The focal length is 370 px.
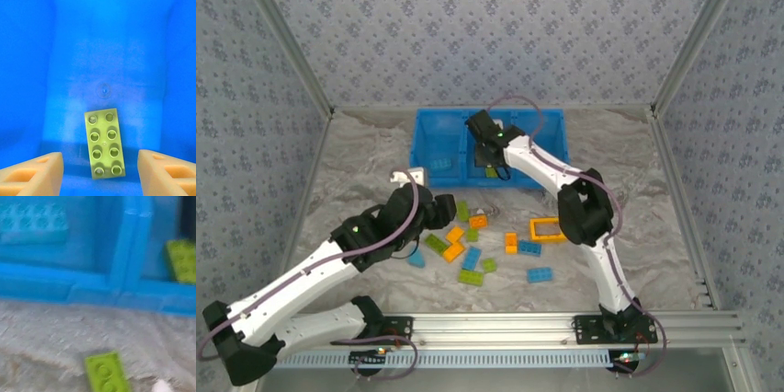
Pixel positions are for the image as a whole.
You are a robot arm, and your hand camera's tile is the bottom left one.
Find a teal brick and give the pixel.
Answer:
[32, 220]

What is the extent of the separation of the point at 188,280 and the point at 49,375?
167 mm

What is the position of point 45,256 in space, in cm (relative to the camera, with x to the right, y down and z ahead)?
(-5.0, -3.6, 38.3)

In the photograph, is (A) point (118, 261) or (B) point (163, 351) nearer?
(A) point (118, 261)

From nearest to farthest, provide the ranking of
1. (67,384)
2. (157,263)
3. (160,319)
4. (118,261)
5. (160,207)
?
(118,261) < (67,384) < (160,319) < (157,263) < (160,207)

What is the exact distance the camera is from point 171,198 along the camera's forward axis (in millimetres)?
460

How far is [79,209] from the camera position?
0.42 m

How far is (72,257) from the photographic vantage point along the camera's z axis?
1.278 feet

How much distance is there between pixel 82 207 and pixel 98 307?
119 mm

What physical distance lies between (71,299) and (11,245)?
94 millimetres

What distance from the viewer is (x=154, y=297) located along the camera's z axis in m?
0.33

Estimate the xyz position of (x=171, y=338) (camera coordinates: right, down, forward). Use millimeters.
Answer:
(74, 44, 367)

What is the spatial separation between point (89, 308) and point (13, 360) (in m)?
0.09

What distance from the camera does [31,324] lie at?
1.141 ft

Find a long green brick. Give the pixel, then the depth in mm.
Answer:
(109,388), 321 mm

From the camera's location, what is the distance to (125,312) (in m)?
0.37

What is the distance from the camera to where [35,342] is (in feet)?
1.11

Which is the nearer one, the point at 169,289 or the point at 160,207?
the point at 169,289

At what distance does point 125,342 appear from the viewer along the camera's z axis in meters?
0.36
